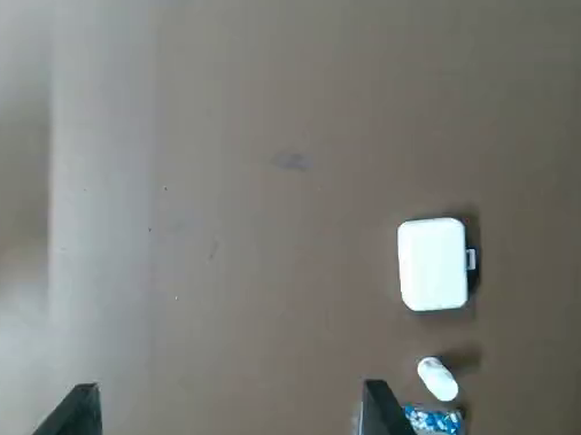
[request] With 0.9 metres more along my pointing direction, would I still be short of the small white box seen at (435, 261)?
[reply] No
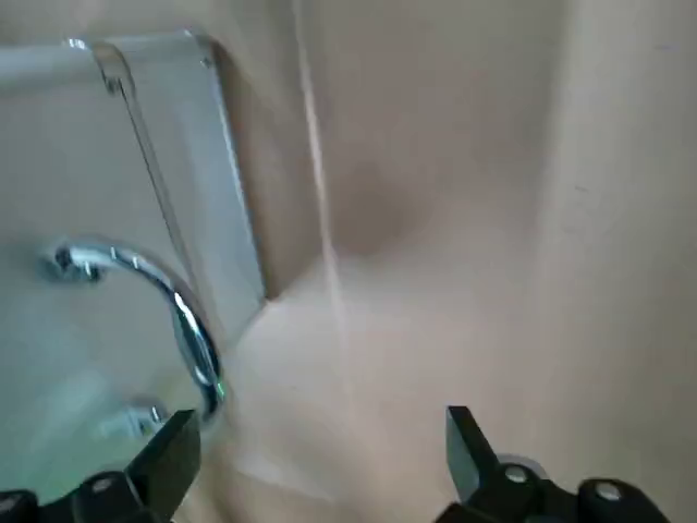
[request] With 0.04 metres more along my pointing direction, would I still be short of the handle?
[reply] Yes
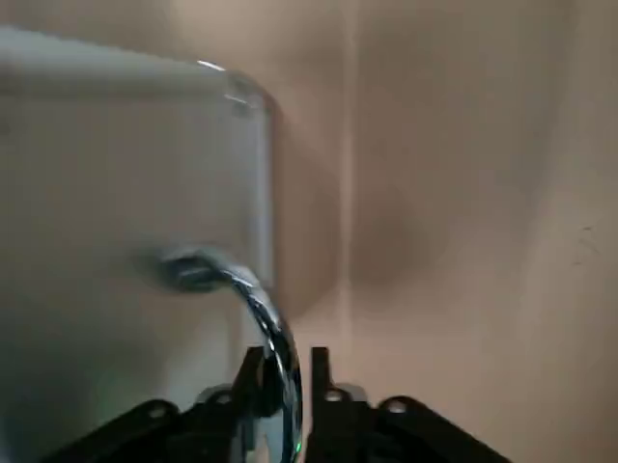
[request] With 0.038 metres more along my pointing direction, would I still be short of the slim handle?
[reply] Yes
